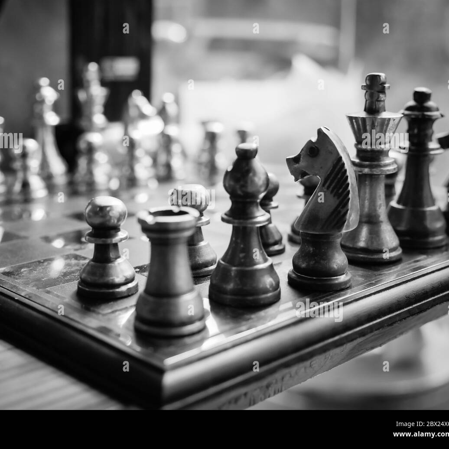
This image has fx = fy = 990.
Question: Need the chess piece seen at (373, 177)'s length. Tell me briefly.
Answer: 2.9 inches.

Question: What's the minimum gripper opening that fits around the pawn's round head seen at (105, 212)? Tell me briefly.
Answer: 0.6 inches, roughly.

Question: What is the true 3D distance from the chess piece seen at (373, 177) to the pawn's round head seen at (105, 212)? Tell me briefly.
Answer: The distance is about 4.3 inches.

